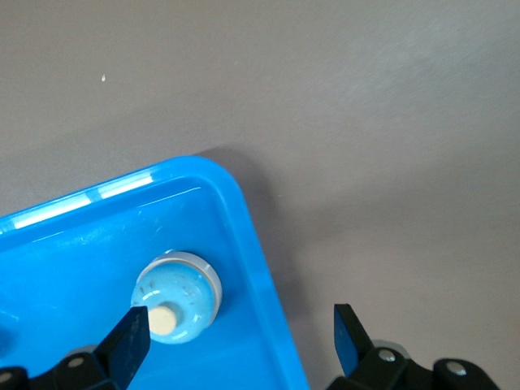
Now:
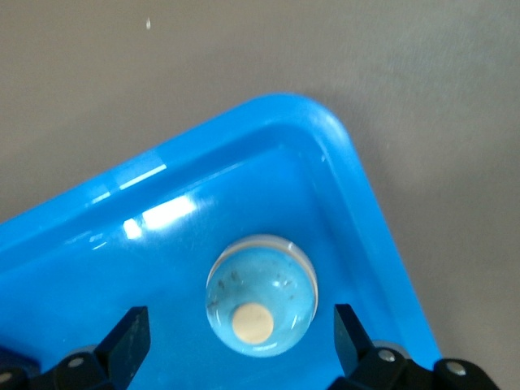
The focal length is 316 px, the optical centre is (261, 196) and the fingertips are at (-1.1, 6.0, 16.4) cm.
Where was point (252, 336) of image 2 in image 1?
[161, 330]
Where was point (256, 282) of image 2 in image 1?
[167, 290]
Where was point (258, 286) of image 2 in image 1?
[168, 293]
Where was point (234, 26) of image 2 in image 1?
[172, 90]
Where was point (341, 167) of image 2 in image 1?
[235, 216]
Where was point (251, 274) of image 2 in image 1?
[164, 284]
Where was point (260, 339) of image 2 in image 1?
[166, 332]
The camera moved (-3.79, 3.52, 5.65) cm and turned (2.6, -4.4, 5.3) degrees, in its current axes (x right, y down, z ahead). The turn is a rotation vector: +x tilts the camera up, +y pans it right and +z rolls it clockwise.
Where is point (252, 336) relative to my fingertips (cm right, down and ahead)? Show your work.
In image 1: (161, 330)
Lens distortion: small
Without the rotation = (161, 330) rotated by (-2.6, 4.4, -5.3) degrees = (199, 352)
Disparity in x = 199 − 252 = -53 px
Pixels from centre = 199 − 261 = -62 px
Depth = (focal length × move right − pixels from centre × move ahead) ÷ disparity = (316 × (-3.79) − (-62) × 5.65) ÷ (-53) = (-1197.64 − (-350.3)) ÷ (-53) = -847.34 ÷ (-53) = 16.0 cm
Right of the camera = (x − centre x) × depth ÷ focal length = (252 − 261) × 16.0 ÷ 316 = -0.5 cm
Down from the camera = (y − centre y) × depth ÷ focal length = (336 − 196) × 16.0 ÷ 316 = 7.1 cm
From the fingertips = (right, down, depth) − fingertips = (-0.5, 7.1, 16.0) − (-1.1, 6.0, 16.4) = (0.6, 1.1, -0.4) cm
Between the fingers? maybe
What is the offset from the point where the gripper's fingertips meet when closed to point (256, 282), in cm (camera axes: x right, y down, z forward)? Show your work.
In image 1: (167, 290)
Lens distortion: small
Without the rotation = (167, 290) rotated by (-2.6, 4.4, -5.3) degrees = (201, 311)
Disparity in x = 201 − 256 = -55 px
Pixels from centre = 201 − 261 = -60 px
Depth = (focal length × move right − pixels from centre × move ahead) ÷ disparity = (316 × (-3.79) − (-60) × 5.65) ÷ (-55) = (-1197.64 − (-339)) ÷ (-55) = -858.64 ÷ (-55) = 15.6 cm
Right of the camera = (x − centre x) × depth ÷ focal length = (256 − 261) × 15.6 ÷ 316 = -0.2 cm
Down from the camera = (y − centre y) × depth ÷ focal length = (282 − 196) × 15.6 ÷ 316 = 4.2 cm
From the fingertips = (right, down, depth) − fingertips = (-0.2, 4.2, 15.6) − (-1.1, 6.0, 16.4) = (0.9, -1.8, -0.8) cm
Between the fingers? maybe
